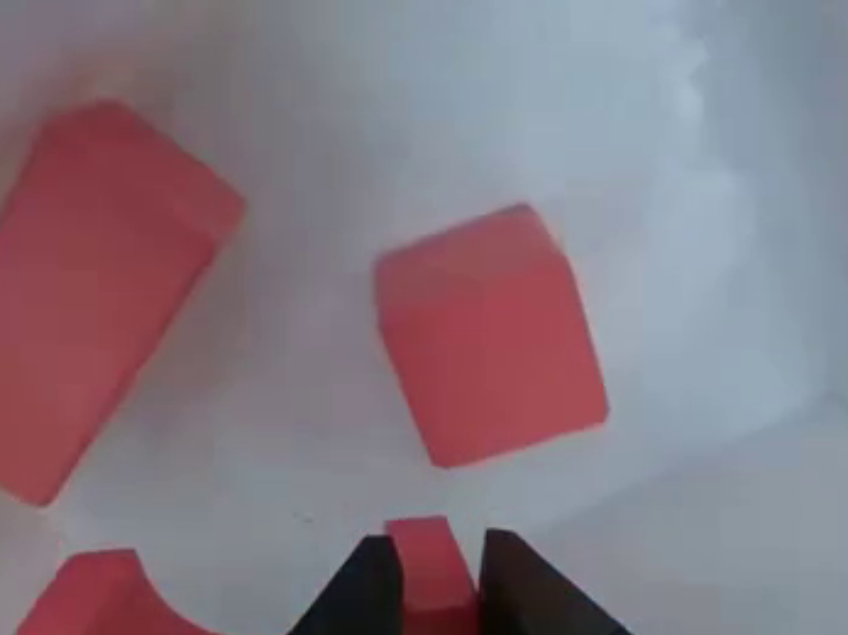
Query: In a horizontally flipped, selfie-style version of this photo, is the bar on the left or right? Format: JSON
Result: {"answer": "right"}
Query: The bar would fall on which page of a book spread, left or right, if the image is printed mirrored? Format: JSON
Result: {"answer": "right"}
